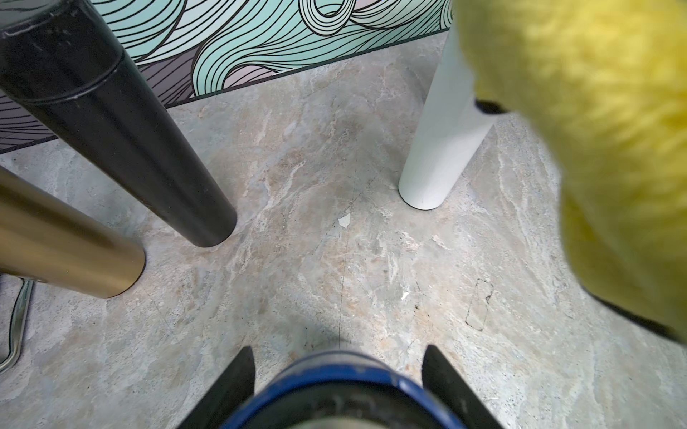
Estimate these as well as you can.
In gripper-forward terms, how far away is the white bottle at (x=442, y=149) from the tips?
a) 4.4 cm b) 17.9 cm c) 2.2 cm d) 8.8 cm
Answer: b
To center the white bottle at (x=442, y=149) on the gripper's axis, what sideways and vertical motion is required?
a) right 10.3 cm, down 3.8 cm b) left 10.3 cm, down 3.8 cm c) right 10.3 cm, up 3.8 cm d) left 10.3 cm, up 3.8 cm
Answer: c
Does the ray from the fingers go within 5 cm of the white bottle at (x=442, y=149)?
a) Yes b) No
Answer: b
